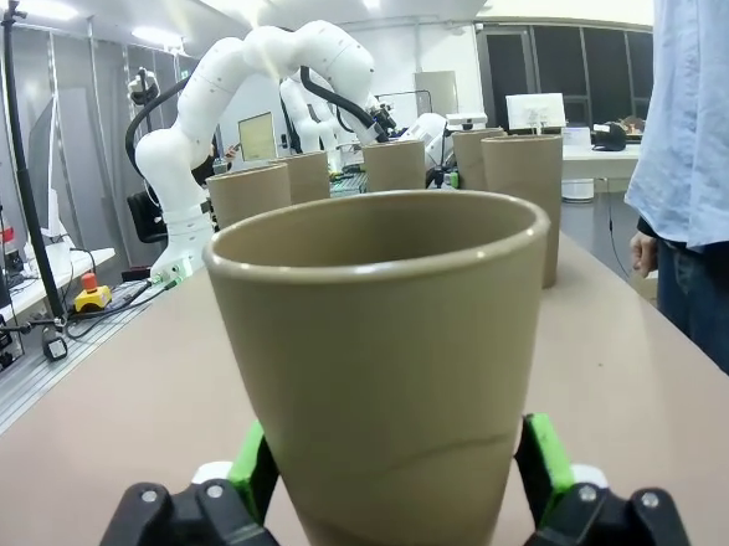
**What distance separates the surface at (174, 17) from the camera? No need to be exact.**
Approximately 152 in.

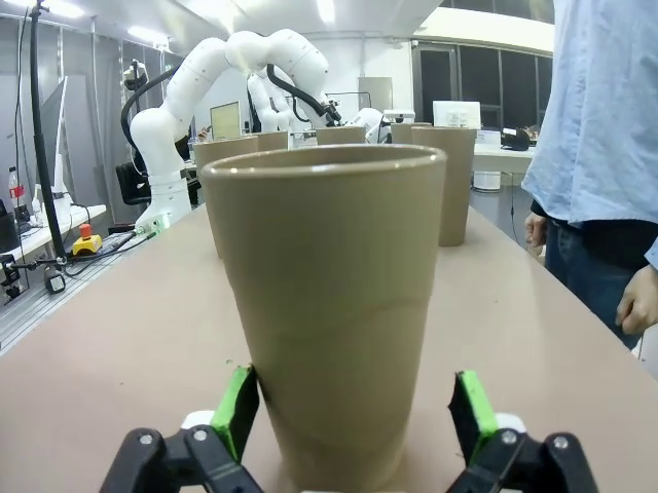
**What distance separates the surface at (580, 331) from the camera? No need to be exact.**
Approximately 11 in.

